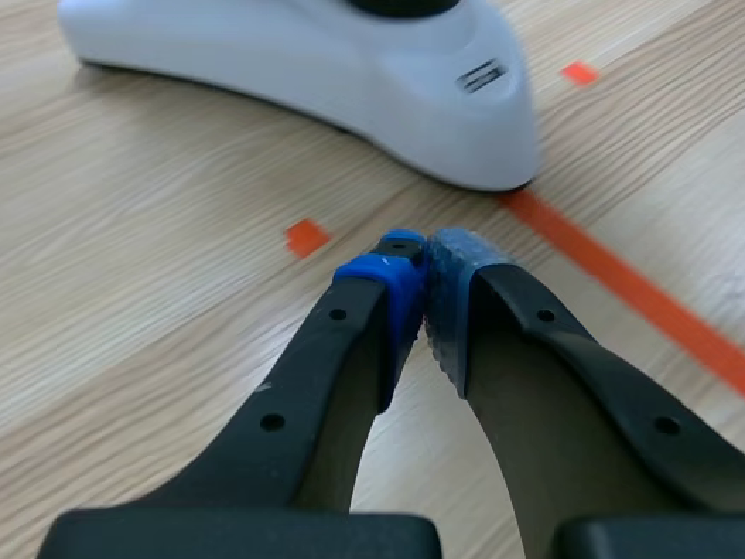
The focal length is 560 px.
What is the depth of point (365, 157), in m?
0.31
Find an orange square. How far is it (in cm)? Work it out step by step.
Position in the image: (304, 237)
Edge pixels: (287, 249), (320, 227)
Apparent size = sqrt((320 - 287)**2 + (249 - 227)**2) = 40 px
True size ~ 2.0 cm
Distance from the camera = focal length * true size / apparent size = 560 * 2.0 / 40 = 28.0 cm
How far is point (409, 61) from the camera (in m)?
0.26
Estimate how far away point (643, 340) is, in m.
0.24
